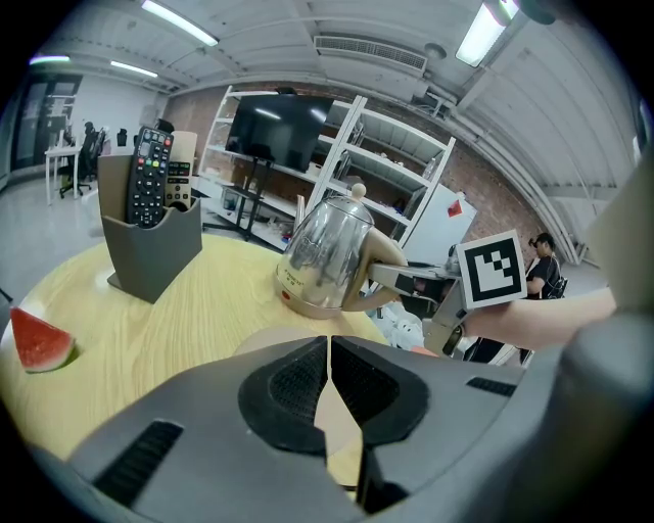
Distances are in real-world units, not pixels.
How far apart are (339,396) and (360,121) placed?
215.7cm

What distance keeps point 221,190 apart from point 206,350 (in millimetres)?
3065

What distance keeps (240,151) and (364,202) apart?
146.5cm

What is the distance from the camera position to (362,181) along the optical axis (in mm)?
1689

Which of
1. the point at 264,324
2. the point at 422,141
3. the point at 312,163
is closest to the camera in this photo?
the point at 264,324

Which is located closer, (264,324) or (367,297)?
(264,324)

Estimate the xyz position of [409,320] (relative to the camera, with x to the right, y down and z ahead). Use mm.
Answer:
(829, 597, 1399)

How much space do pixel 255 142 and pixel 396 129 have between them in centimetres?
143.1

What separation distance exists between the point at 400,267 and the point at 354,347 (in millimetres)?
146

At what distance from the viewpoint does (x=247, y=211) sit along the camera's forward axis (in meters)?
2.008

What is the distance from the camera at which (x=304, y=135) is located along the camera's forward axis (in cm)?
110.6

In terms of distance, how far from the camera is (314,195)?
4.923 ft

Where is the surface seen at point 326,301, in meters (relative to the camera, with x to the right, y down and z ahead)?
(-0.001, 0.065, 0.242)

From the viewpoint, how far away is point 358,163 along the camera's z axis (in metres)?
1.741

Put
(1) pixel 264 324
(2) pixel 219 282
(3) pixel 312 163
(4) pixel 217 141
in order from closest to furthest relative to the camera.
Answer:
(1) pixel 264 324, (2) pixel 219 282, (3) pixel 312 163, (4) pixel 217 141

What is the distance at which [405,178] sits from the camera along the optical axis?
1.358 meters

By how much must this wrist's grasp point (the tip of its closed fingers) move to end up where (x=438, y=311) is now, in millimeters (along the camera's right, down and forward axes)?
(120, 4, 41)

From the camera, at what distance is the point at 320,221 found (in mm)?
221

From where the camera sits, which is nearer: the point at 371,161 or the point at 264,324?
the point at 264,324

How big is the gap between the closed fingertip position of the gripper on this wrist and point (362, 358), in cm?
3.9

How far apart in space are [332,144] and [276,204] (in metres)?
0.871

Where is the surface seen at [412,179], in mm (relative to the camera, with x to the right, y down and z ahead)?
(810, -786, 1262)

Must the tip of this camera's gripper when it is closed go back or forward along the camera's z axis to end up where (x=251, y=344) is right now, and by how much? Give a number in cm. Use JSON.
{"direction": "forward", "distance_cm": 3.7}

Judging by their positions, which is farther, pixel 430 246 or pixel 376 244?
pixel 430 246

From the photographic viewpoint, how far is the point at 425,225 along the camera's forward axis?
1359mm

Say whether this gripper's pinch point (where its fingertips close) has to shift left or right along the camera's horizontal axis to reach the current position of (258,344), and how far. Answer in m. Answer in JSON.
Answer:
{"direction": "left", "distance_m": 0.085}

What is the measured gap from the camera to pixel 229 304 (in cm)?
19.5
